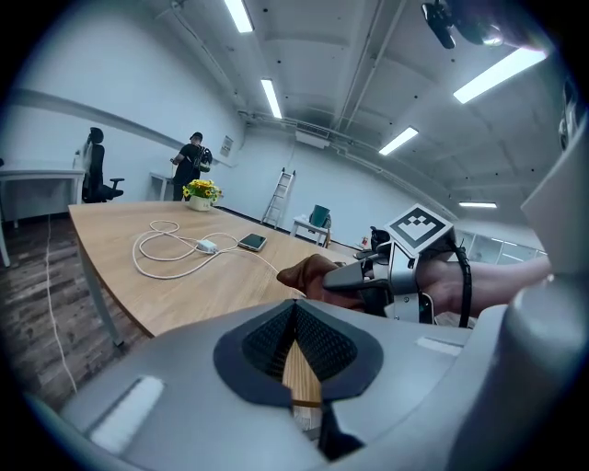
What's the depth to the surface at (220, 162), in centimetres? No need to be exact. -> 344
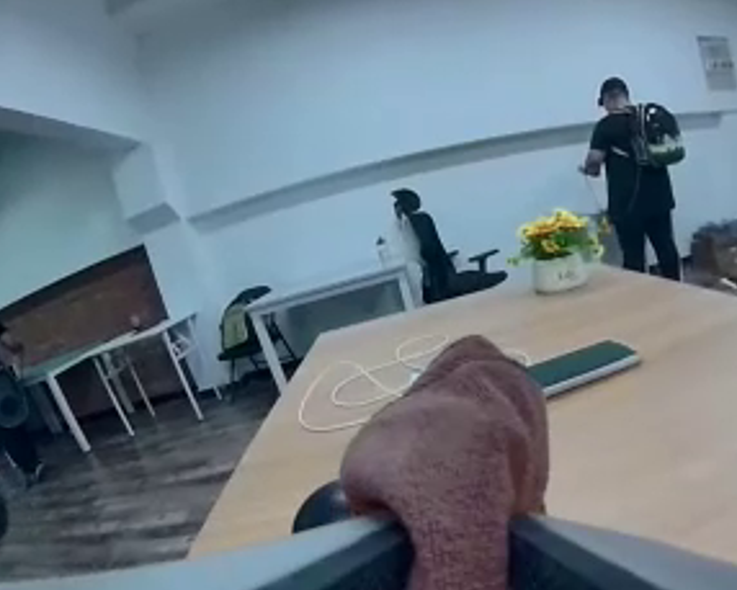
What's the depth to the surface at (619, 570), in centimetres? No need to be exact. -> 6
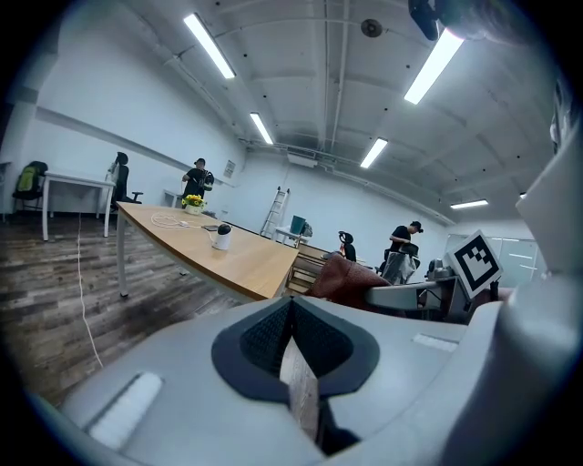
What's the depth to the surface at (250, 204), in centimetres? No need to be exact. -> 468
